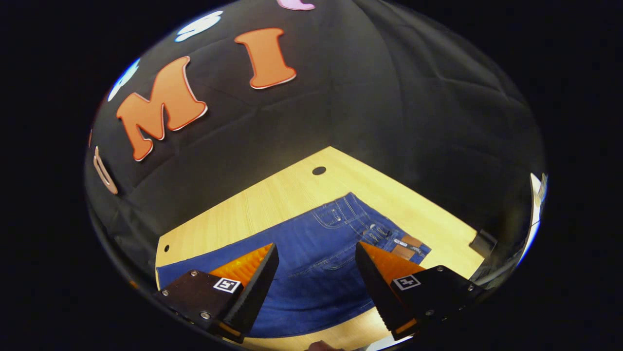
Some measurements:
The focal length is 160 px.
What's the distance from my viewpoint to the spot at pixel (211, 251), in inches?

approx. 14 in

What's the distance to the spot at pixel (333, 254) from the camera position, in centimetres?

approx. 27 cm

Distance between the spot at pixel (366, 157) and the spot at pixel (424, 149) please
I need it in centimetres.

approx. 31 cm

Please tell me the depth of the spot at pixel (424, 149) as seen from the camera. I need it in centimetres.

approx. 51 cm

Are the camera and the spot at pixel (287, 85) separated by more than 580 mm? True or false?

false

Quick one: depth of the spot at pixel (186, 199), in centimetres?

approx. 46 cm

